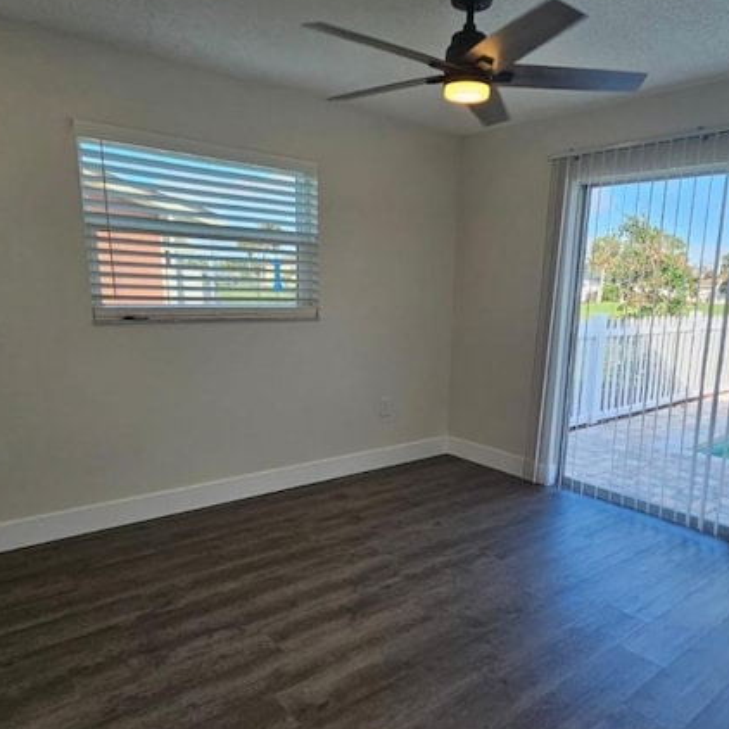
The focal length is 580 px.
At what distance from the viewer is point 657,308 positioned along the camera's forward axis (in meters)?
3.34

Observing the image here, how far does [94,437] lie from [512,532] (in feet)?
7.88

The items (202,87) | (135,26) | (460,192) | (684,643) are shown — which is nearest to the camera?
(684,643)

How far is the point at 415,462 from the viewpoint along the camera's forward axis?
15.2ft

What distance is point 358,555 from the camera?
3003 mm

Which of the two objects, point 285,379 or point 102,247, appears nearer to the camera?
point 102,247

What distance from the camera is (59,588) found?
2742 mm

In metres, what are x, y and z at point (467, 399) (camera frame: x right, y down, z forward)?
(0.85, 0.30, 4.67)

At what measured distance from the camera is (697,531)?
3.17 m

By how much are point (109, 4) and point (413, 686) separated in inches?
119

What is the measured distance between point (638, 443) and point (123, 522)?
10.4 ft

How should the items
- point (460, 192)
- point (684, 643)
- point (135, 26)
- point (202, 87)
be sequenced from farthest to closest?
1. point (460, 192)
2. point (202, 87)
3. point (135, 26)
4. point (684, 643)

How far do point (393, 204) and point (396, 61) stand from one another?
1.27 metres

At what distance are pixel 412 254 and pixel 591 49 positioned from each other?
193 cm

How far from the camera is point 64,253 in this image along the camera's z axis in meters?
3.17

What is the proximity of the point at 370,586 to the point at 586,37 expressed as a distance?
2719mm

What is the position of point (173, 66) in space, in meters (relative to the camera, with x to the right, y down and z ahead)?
(-1.00, -1.57, 3.39)

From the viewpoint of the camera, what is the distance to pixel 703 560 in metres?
2.83

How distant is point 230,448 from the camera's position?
3.80 m

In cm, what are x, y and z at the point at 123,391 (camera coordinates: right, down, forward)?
(-132, 17, 339)

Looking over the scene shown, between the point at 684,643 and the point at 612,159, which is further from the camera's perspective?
the point at 612,159

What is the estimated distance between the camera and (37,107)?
10.1 ft

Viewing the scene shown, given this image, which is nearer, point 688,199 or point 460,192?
point 688,199
